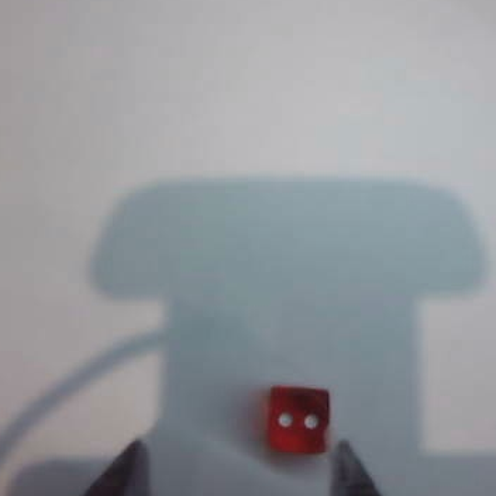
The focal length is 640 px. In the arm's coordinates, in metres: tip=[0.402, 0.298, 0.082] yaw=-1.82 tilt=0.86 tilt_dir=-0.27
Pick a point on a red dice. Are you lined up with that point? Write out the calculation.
Red dice: at (298, 410)
Going straight down, the gripper lands at: (256, 426)
Offset right in the image: about 0.008 m
Offset up in the image: about 0.003 m
Image right, in the arm's axes = (cos(yaw), sin(yaw)) = (cos(-1.82), sin(-1.82)) = (-0.247, -0.969)
Image up, in the arm's axes = (-sin(yaw), cos(yaw)) = (0.969, -0.247)
Move = offset right * image right + offset up * image up = 0.008 * (-0.247, -0.969) + 0.003 * (0.969, -0.247) = (0.001, -0.008) m
New position = tip + move = (0.402, 0.298) + (0.001, -0.008) = (0.403, 0.290) m
Length of the move = sqrt(0.001^2 + (-0.008)^2) = 0.008 m
Lined up (within 0.02 m)? 0.008 < 0.02, so yes
